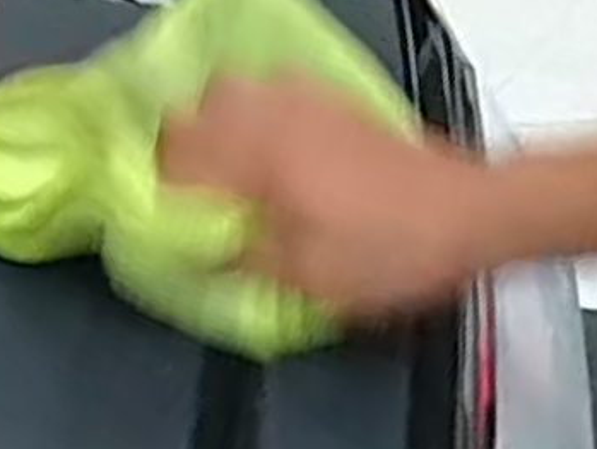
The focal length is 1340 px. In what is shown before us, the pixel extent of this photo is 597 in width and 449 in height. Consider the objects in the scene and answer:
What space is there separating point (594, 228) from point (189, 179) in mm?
154

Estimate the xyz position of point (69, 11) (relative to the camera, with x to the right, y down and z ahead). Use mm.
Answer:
(-105, -98, 616)

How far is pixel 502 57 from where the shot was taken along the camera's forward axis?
2.119 metres

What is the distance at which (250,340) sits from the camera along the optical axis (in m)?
0.514

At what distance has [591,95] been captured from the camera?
2.159 meters

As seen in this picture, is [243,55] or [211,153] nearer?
[211,153]

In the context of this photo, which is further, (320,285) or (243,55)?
(243,55)

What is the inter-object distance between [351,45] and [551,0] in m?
1.563

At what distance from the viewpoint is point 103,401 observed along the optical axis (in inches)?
19.86

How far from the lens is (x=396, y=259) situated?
50.4 centimetres

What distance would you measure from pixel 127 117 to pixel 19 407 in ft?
0.395

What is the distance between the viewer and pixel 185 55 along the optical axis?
1.941 feet

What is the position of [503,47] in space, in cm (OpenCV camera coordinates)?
(32.0, -27.6, 211.5)

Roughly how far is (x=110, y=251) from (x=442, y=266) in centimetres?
12.8

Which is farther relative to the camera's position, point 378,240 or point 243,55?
point 243,55

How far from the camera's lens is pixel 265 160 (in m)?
0.518

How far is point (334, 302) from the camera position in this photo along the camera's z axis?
51.0 centimetres

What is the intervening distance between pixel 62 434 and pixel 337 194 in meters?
0.137

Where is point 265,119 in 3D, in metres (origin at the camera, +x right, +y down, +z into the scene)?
(-0.013, -0.041, 0.526)

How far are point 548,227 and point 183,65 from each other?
0.617 ft

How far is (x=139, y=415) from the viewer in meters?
0.501
